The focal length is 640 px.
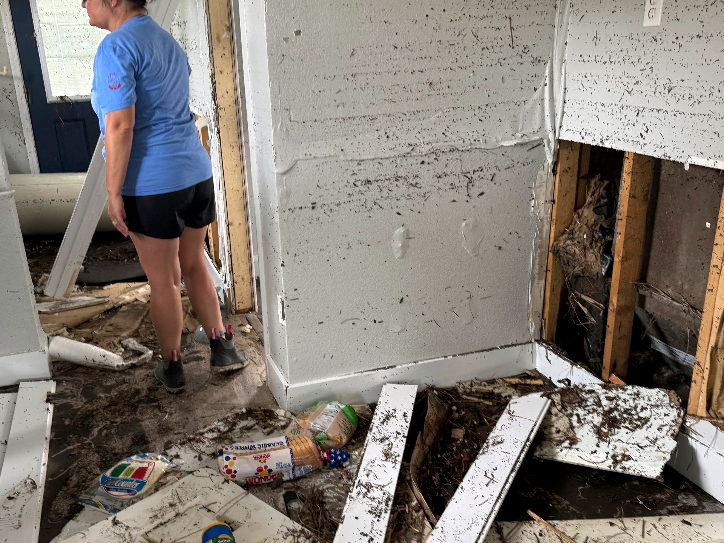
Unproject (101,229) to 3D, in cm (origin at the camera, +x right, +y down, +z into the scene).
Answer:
(-177, -29, 434)

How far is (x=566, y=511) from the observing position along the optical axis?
73.5 inches

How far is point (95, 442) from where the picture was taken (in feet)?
7.15

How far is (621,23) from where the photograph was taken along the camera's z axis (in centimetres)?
193

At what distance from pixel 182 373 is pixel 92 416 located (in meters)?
0.36

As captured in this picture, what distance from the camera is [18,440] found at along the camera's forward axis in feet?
6.99

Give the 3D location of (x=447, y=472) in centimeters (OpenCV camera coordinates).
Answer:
(27, 63, 202)

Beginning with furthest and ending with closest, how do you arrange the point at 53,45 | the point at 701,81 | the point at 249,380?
1. the point at 53,45
2. the point at 249,380
3. the point at 701,81

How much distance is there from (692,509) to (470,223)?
3.64 ft

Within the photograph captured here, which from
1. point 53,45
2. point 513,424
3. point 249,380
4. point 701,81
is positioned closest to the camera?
point 701,81

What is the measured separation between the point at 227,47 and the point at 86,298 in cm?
149

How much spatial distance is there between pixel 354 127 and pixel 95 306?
1893mm

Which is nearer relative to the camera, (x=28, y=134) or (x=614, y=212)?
(x=614, y=212)

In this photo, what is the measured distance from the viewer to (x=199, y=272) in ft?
8.31

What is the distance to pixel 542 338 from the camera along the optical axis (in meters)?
2.59

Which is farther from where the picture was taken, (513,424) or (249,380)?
(249,380)

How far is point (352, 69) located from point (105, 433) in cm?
149

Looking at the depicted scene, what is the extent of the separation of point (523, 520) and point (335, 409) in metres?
0.72

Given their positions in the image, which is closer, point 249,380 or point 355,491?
point 355,491

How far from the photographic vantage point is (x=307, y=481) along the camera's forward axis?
2.00 m

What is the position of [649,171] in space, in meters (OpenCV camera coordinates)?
(0.89, -0.31, 2.02)

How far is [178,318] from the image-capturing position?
2.49m

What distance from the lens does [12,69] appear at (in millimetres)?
4372
